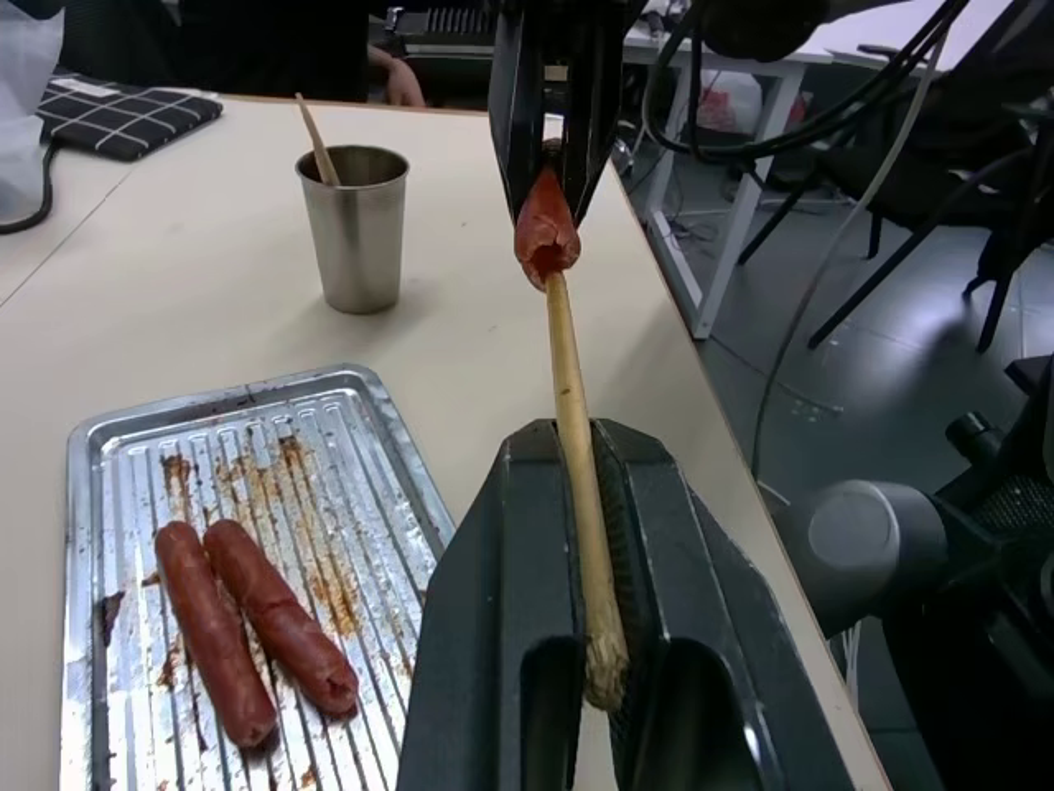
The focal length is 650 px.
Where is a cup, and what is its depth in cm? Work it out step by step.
Location: (354, 228)
Endpoints: (352, 145), (352, 313)
Span in pixels = 313 - 145 = 168 px
Real span ~ 10.0 cm
Depth = focal length * real span / span in pixels = 650 * 10.0 / 168 = 38.7 cm
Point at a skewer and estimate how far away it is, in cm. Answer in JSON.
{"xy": [572, 432], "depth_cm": 8.9}
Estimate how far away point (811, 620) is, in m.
0.264
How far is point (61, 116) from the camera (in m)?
0.583
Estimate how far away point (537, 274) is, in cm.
14.8
